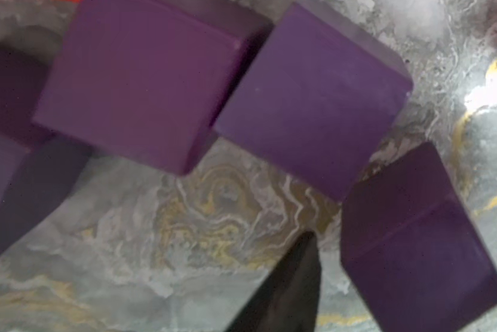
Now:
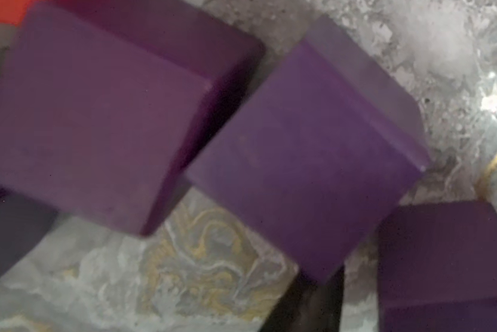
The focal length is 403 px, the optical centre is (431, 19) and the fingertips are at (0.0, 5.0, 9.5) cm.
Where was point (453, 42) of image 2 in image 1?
[427, 9]
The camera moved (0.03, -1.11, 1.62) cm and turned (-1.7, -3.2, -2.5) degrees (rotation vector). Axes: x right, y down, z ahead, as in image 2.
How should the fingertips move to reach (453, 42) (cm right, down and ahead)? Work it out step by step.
Match in image 1: (427, 9)
Lens distortion: small
Corrected for the turn = (427, 9) rotated by (1.7, 3.2, 2.5) degrees = (450, -3)
Disparity in y = -3 - 42 = -45 px
Pixels from centre = -3 - 19 = -22 px
Depth = (focal length × move down - pixels from centre × move ahead) / disparity = (403 × (-1.11) - (-22) × 1.62) / (-45) = (-447.33 - (-35.64)) / (-45) = -411.69 / (-45) = 9.1 cm
Right of the camera = (x - centre x) × depth / focal length = (453 - 431) × 9.1 / 403 = 0.5 cm
Down from the camera = (y - centre y) × depth / focal length = (42 - 19) × 9.1 / 403 = 0.5 cm
From the fingertips = (right, down, depth) - fingertips = (0.5, 0.5, 9.1) - (0.0, 5.0, 9.5) = (0.5, -4.5, -0.4) cm
Between the fingers? no
